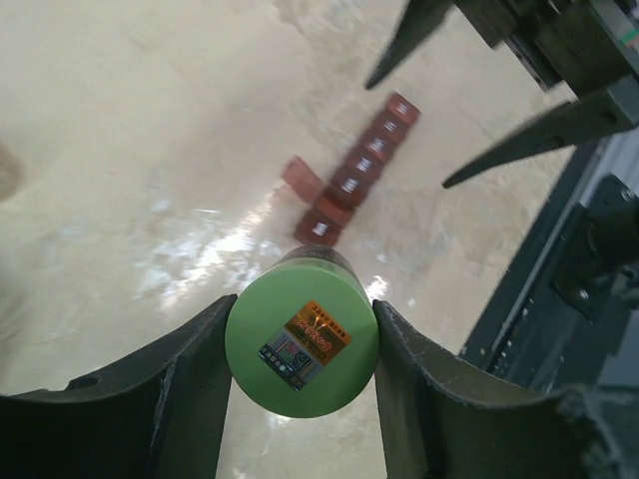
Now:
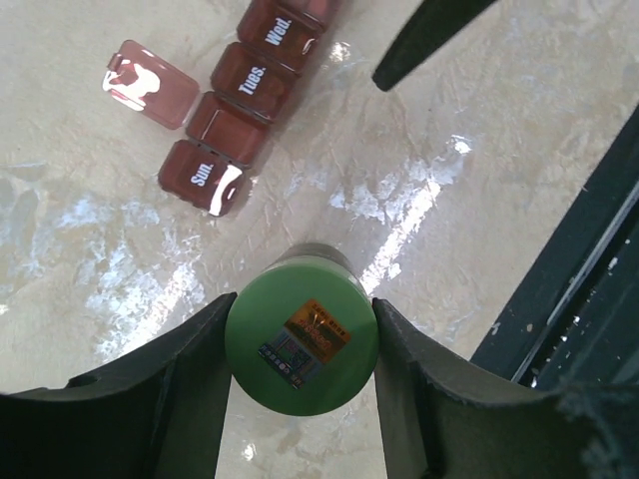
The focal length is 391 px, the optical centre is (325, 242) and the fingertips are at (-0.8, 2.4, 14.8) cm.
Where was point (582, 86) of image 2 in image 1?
[502, 215]
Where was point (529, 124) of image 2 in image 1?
[478, 231]
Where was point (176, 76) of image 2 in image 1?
[312, 176]
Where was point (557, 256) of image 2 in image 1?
[496, 307]
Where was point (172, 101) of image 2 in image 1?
[308, 188]
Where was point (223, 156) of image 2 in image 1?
[330, 220]
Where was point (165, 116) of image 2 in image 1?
[303, 196]
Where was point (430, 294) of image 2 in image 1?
[430, 319]
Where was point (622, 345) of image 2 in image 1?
[534, 362]
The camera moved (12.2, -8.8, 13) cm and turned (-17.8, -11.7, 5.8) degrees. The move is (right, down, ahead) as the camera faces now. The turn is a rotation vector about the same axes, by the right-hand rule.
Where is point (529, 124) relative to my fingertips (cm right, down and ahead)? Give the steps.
Match in image 1: (478, 231)
Lens distortion: small
Corrected for the turn = (478, 231) rotated by (17.8, 11.7, -5.8) degrees = (586, 71)
Shift in x = 586 - 529 = 57 px
Pixels from centre = 586 - 325 = 261 px
Depth = (focal length * move right - pixels from centre * move ahead) / shift = (391 * 12.2 - 261 * 13) / 57 = (4770.2 - 3393) / 57 = 1377.2 / 57 = 24.2 cm
Right of the camera ~ 12.8 cm
Down from the camera ~ -7.4 cm
From the fingertips = (right, down, depth) - fingertips = (12.8, -7.4, 24.2) - (-0.8, 2.4, 14.8) = (13.6, -9.8, 9.4) cm
Between the fingers? no
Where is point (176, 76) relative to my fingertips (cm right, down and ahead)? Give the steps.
Match in image 1: (312, 176)
Lens distortion: small
Corrected for the turn = (312, 176) rotated by (17.8, 11.7, -5.8) degrees = (382, 35)
Shift in x = 382 - 176 = 206 px
Pixels from centre = 382 - 325 = 57 px
Depth = (focal length * move right - pixels from centre * move ahead) / shift = (391 * 12.2 - 57 * 13) / 206 = (4770.2 - 741) / 206 = 4029.2 / 206 = 19.6 cm
Right of the camera ~ -7.6 cm
Down from the camera ~ -8.4 cm
From the fingertips = (right, down, depth) - fingertips = (-7.6, -8.4, 19.6) - (-0.8, 2.4, 14.8) = (-6.8, -10.8, 4.8) cm
Between the fingers? no
